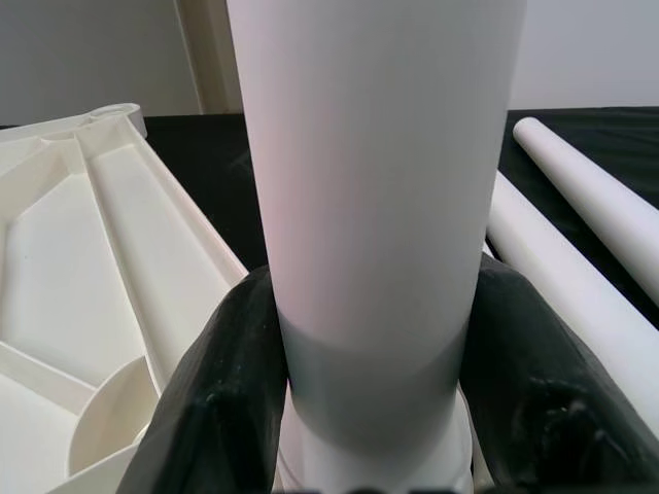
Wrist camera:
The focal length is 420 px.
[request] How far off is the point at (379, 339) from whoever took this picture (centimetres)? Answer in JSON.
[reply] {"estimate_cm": 6.3}
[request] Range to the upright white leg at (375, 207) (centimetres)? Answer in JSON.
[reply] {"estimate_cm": 5.5}
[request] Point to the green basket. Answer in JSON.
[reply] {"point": null}
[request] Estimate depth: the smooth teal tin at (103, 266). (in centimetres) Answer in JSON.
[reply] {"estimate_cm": null}
